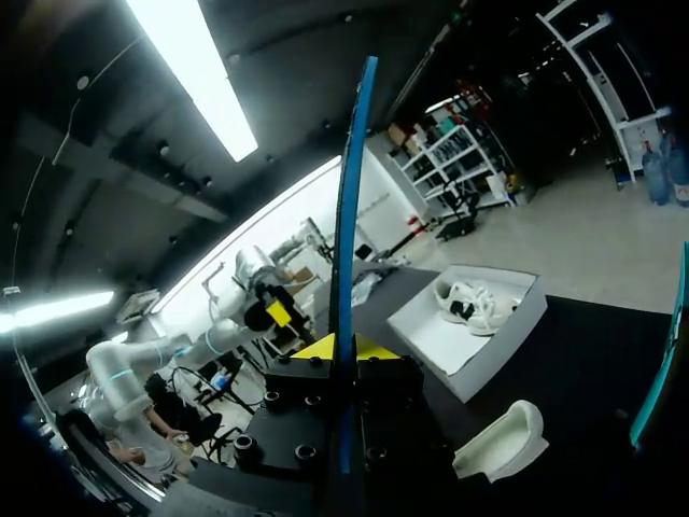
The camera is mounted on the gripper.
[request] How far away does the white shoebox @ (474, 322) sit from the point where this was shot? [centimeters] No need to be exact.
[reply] 48
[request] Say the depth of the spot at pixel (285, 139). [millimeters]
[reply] 4186
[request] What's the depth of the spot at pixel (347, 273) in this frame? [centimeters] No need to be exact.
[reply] 10
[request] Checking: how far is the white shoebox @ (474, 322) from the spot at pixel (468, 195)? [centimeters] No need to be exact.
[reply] 403
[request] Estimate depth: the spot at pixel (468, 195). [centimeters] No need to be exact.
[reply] 375
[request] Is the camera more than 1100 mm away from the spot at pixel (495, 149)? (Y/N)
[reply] Y
